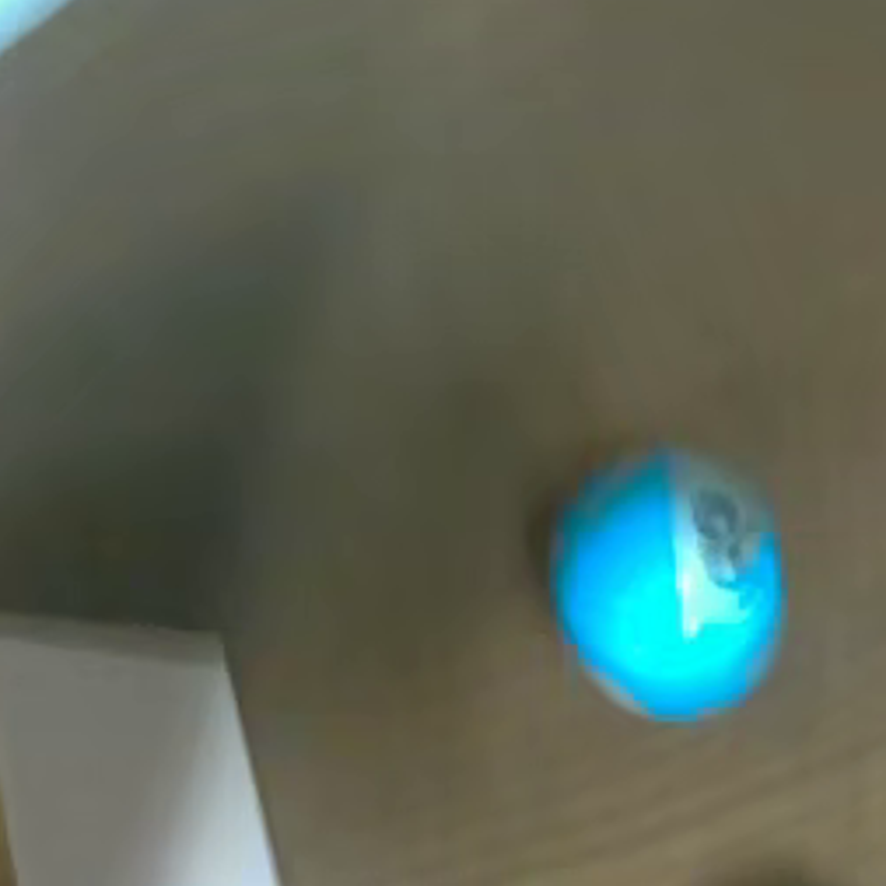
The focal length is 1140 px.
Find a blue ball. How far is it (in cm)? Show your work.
Position in the image: (667, 544)
Edges: (665, 450), (665, 716)
Span in the image = 716 - 450 = 266 px
Actual span: about 6.8 cm
Depth = focal length * actual span / span in the image = 1140 * 6.8 / 266 = 29.1 cm
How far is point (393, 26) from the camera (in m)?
0.390
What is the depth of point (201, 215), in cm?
41.7
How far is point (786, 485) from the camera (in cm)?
32.1
